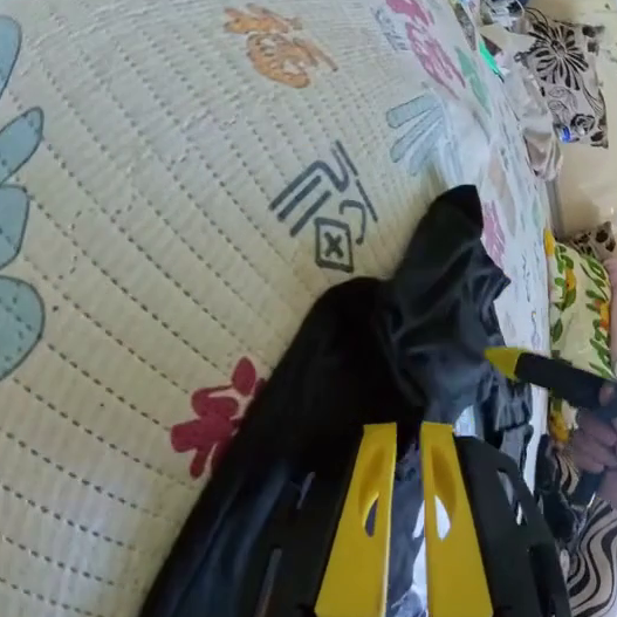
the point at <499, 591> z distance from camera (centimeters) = 4.1
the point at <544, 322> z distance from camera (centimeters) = 90.4
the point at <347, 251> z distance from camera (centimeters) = 19.2
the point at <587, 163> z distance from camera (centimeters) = 134.5
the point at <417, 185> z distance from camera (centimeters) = 26.7
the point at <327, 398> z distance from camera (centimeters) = 16.0
